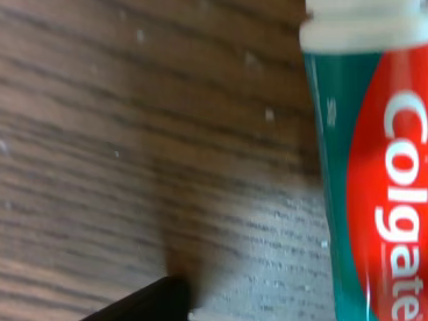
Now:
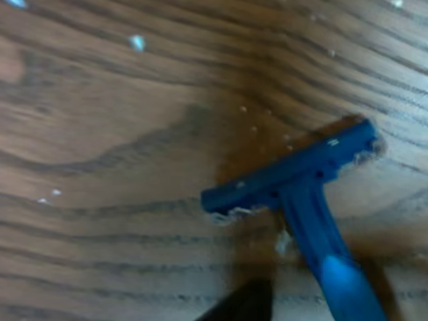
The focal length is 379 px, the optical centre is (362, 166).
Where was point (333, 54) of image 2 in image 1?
out of view
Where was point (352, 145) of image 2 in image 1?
moved
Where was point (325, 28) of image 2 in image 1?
out of view
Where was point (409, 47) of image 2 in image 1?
out of view
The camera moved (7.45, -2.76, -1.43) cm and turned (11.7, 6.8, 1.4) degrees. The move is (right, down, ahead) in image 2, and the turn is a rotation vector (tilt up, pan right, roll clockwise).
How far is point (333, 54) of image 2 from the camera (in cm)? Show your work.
Match in image 1: out of view, so can't triangulate
Depth by eye ≈ 8.9 cm
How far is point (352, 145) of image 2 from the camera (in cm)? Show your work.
Match in image 1: it moved, so can't triangulate
Depth by eye ≈ 8.8 cm
